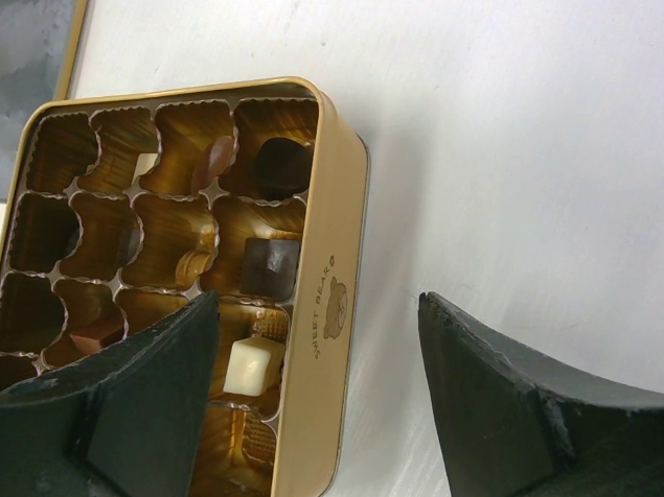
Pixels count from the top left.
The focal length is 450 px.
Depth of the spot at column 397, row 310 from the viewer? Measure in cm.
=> 21.3
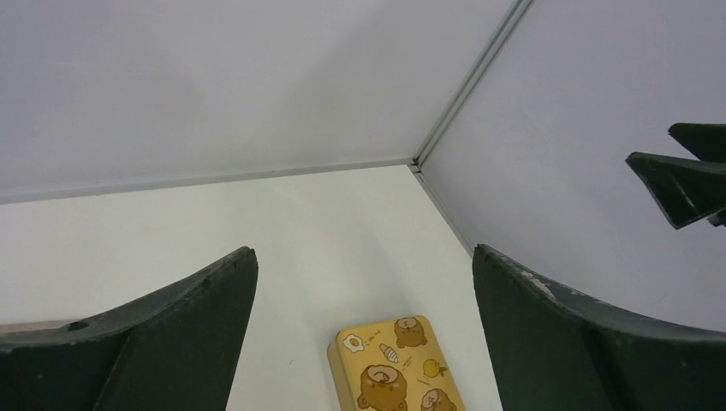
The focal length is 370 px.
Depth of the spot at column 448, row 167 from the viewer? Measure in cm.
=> 106.0
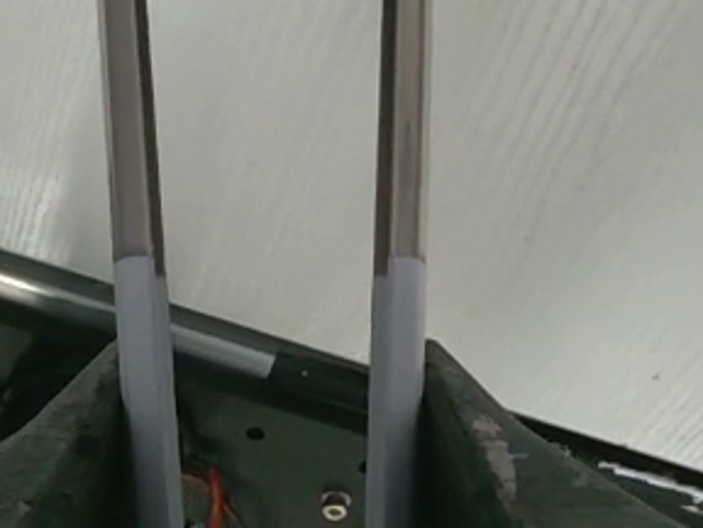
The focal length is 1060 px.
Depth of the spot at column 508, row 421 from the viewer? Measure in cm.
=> 11.2
